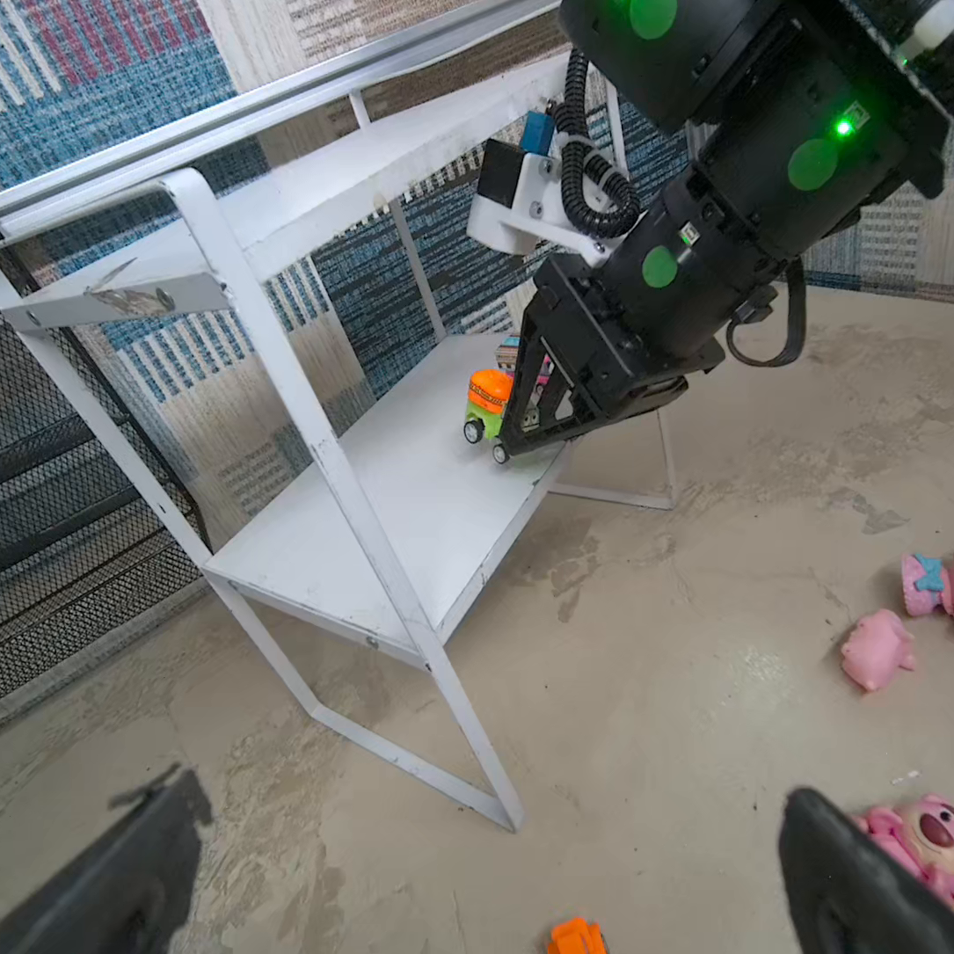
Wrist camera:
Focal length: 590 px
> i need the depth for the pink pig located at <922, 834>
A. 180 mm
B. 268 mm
B
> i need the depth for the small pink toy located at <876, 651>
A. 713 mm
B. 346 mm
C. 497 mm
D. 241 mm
B
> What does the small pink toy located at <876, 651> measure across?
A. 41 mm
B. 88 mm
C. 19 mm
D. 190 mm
A
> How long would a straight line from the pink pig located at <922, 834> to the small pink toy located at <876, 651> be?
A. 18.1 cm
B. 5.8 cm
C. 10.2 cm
C
